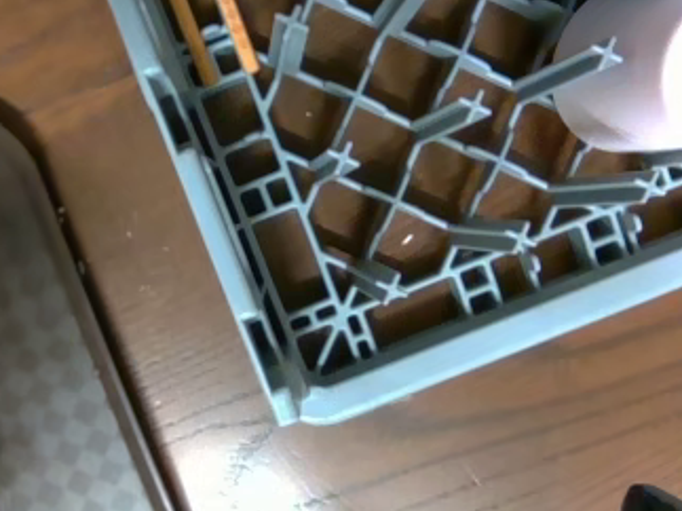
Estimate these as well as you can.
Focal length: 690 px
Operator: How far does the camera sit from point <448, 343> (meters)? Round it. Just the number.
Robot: 0.34
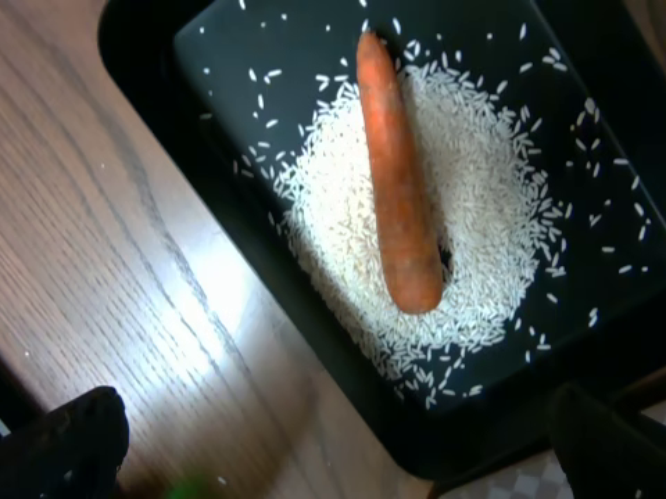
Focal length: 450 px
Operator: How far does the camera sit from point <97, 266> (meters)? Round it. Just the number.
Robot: 0.26
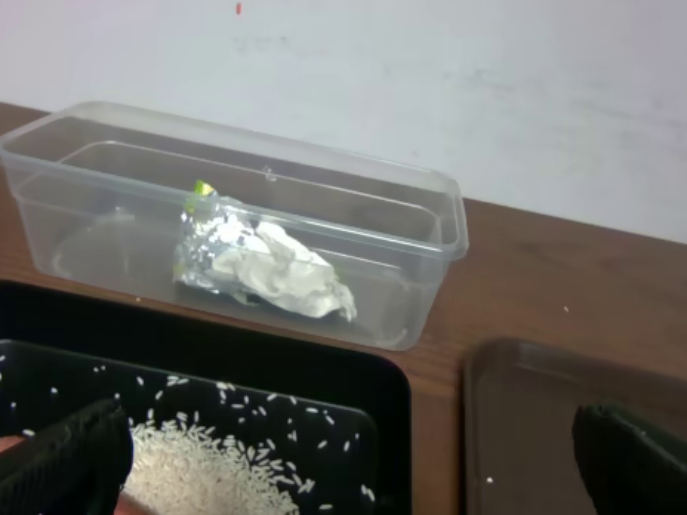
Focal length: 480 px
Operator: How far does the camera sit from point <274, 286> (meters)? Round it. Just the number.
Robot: 0.34
